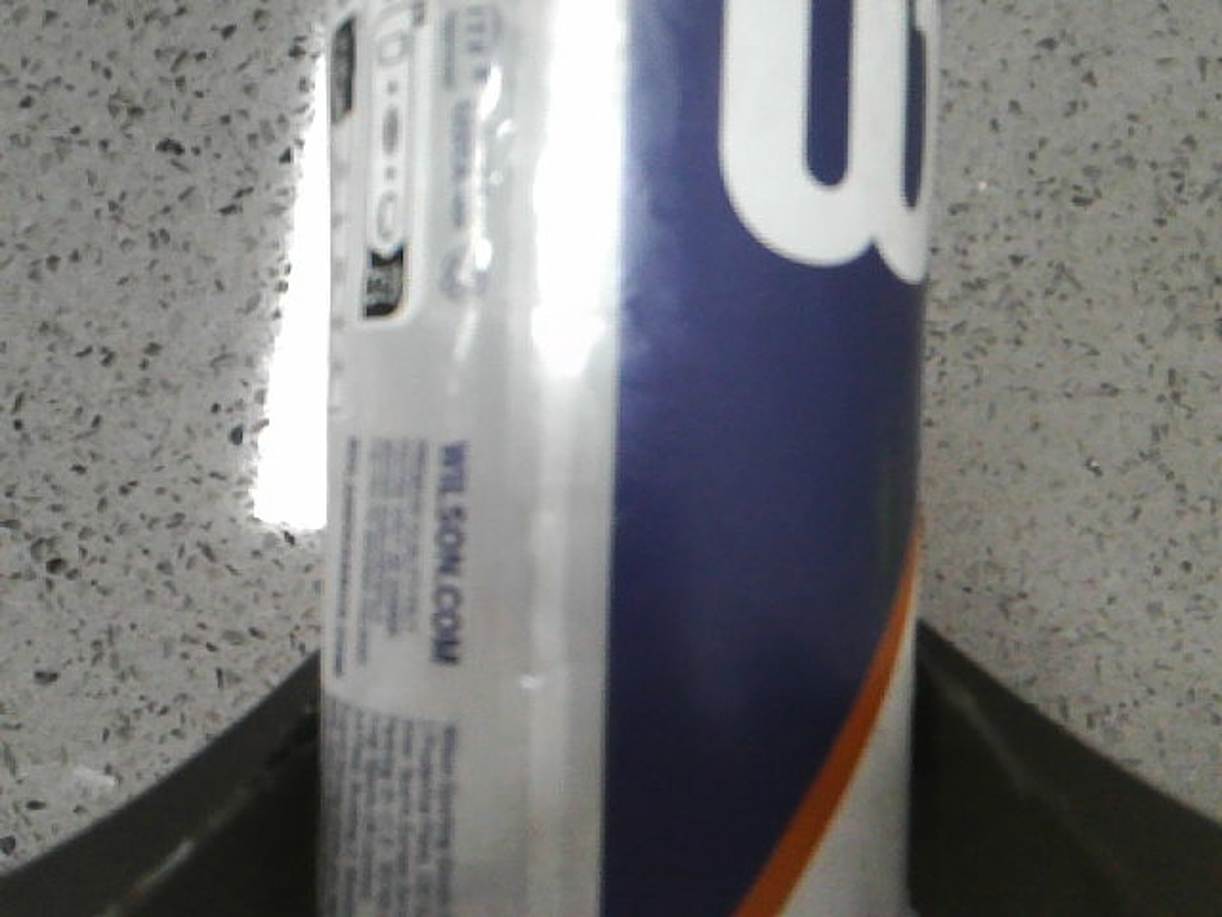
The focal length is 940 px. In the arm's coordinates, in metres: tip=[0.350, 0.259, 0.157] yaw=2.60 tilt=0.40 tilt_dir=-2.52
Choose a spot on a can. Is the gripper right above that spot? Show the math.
Can: at (631, 268)
Where the gripper would land: (628, 694)
Offset right in the image: about -0.006 m
Offset up in the image: about 0.045 m
Image right, in the arm's axes = (cos(yaw), sin(yaw)) = (cos(2.60), sin(2.60)) = (-0.857, 0.516)
Image up, in the arm's axes = (-sin(yaw), cos(yaw)) = (-0.516, -0.857)
Move = offset right * image right + offset up * image up = -0.006 * (-0.857, 0.516) + 0.045 * (-0.516, -0.857) = (-0.018, -0.042) m
Target = tip + move = (0.350, 0.259) + (-0.018, -0.042) = (0.332, 0.217) m
Distance to move = sqrt((-0.018)^2 + (-0.042)^2) = 0.046 m
Lined up (within 0.02 m)? 0.046 >= 0.02, so no
